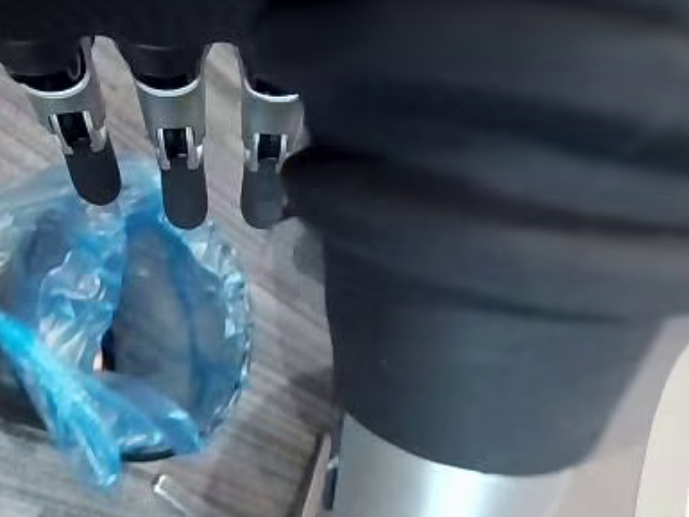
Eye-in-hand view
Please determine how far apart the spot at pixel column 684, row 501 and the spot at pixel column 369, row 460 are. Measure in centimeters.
About 29.3 cm
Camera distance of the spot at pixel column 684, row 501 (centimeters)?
About 29.3 cm
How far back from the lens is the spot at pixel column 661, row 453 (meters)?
About 0.324 m
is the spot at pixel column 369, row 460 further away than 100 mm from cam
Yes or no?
No
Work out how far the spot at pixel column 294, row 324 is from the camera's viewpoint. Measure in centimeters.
About 88.2 cm
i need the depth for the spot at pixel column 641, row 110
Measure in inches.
About 2.2 in
